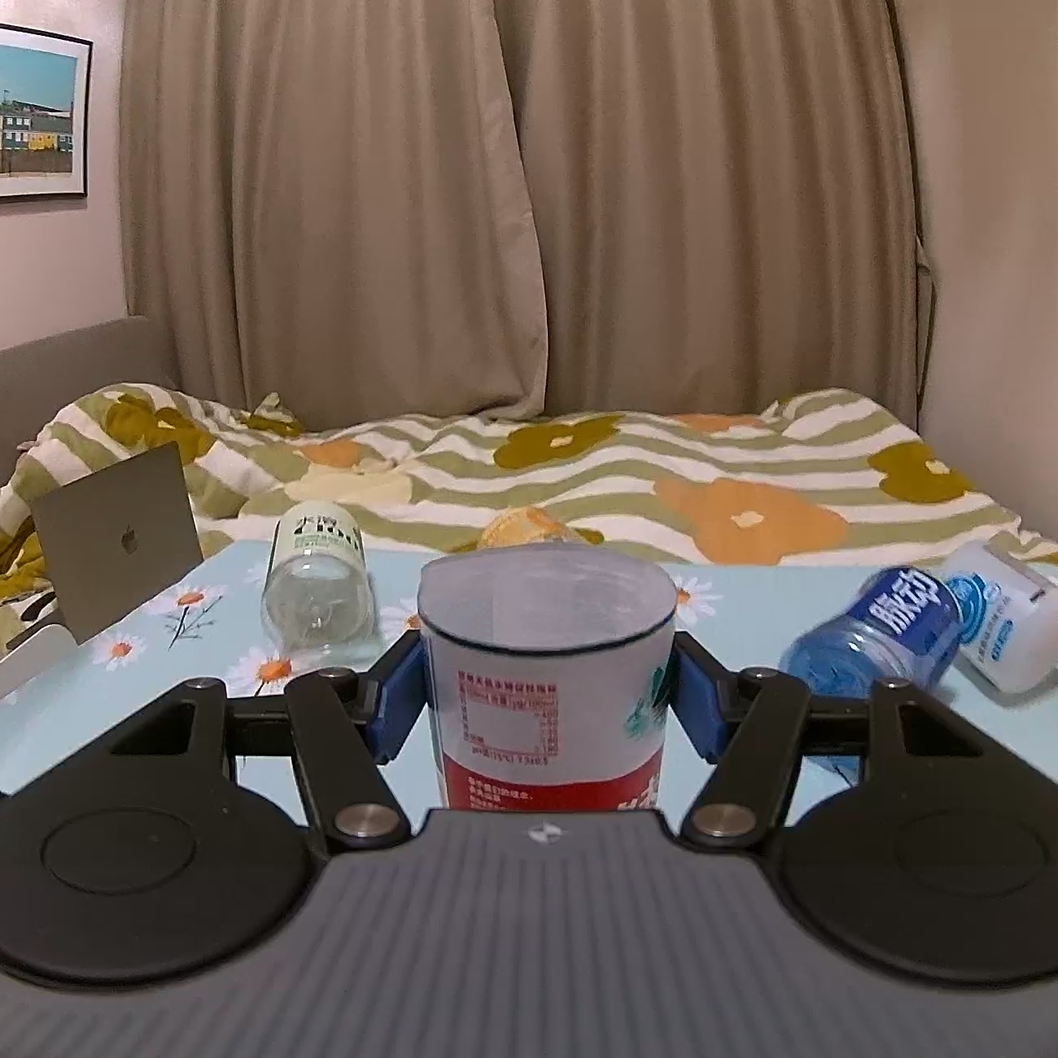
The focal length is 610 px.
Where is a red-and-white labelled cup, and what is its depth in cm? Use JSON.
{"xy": [549, 644], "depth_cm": 10.0}
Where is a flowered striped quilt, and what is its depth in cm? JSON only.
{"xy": [816, 479], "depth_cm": 94.5}
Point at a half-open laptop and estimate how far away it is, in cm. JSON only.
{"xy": [120, 538], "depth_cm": 67.5}
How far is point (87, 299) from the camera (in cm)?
126.6
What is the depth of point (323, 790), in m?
0.062
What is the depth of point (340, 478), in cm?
110.2
